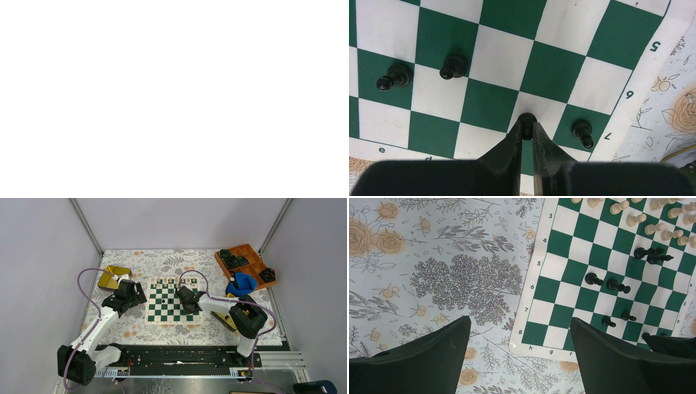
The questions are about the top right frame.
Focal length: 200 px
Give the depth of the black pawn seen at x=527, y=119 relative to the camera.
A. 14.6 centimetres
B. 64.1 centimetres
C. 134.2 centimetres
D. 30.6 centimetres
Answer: A. 14.6 centimetres
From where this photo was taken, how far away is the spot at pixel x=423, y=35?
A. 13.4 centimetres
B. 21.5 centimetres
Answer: A. 13.4 centimetres
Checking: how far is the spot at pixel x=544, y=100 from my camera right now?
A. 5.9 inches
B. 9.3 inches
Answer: A. 5.9 inches
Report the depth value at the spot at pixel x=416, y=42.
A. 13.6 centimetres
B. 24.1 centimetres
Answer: A. 13.6 centimetres
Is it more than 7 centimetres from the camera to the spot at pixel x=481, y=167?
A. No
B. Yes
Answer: A. No
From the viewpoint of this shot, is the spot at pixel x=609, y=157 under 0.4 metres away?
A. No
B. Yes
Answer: B. Yes
